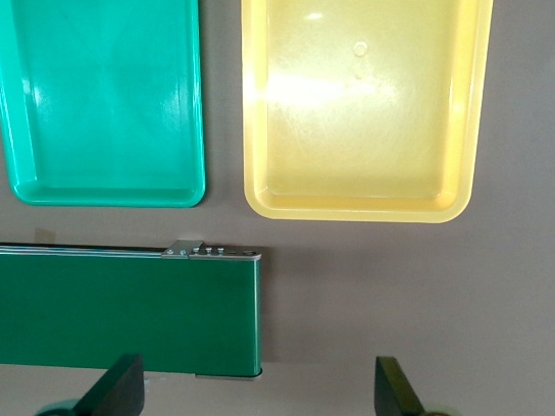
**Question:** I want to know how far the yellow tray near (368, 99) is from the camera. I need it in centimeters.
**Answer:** Approx. 46.4cm

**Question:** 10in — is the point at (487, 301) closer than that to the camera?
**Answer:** No

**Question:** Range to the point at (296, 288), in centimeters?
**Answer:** Approx. 51.9cm

